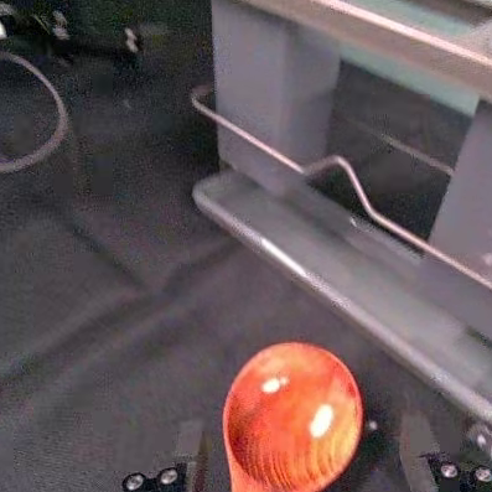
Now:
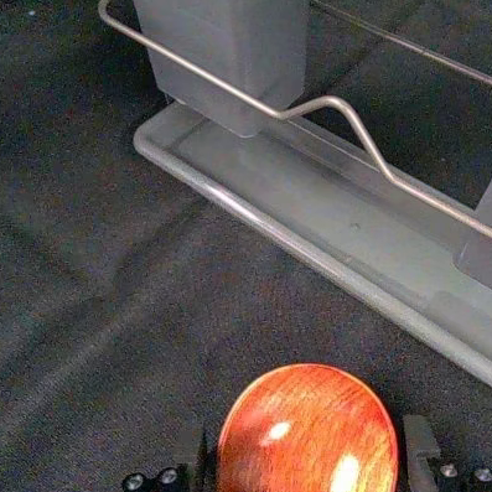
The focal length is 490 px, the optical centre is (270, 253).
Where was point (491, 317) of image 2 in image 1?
[446, 343]
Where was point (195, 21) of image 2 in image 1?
[256, 111]
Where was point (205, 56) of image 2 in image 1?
[258, 134]
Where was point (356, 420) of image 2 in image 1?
[333, 384]
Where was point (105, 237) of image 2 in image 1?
[161, 257]
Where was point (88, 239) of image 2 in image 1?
[148, 257]
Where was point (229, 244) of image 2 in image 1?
[254, 273]
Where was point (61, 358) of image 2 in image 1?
[116, 335]
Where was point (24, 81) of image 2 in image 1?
[114, 146]
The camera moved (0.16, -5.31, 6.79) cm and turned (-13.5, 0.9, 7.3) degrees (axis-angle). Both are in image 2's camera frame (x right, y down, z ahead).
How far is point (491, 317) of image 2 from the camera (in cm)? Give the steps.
Same point in image 1: (446, 343)
Lens distortion: small
With the camera's turn undone = (446, 343) rotated by (13.5, -0.9, -7.3) degrees = (438, 204)
Shift in y = 204 − 317 = -113 px
Pixels from centre = 204 − 253 = -49 px
Depth = (focal length × move down − pixels from centre × move ahead) ÷ shift = (490 × (-5.31) − (-49) × 6.79) ÷ (-113) = (-2601.9 − (-332.71)) ÷ (-113) = -2269.19 ÷ (-113) = 20.1 cm
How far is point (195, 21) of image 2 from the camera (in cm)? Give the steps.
Same point in image 1: (256, 111)
Lens distortion: small
With the camera's turn undone = (256, 111) rotated by (13.5, -0.9, -7.3) degrees = (219, -22)
Shift in y = -22 − 21 = -43 px
Pixels from centre = -22 − 253 = -275 px
Depth = (focal length × move down − pixels from centre × move ahead) ÷ shift = (490 × (-5.31) − (-275) × 6.79) ÷ (-43) = (-2601.9 − (-1867.25)) ÷ (-43) = -734.65 ÷ (-43) = 17.1 cm
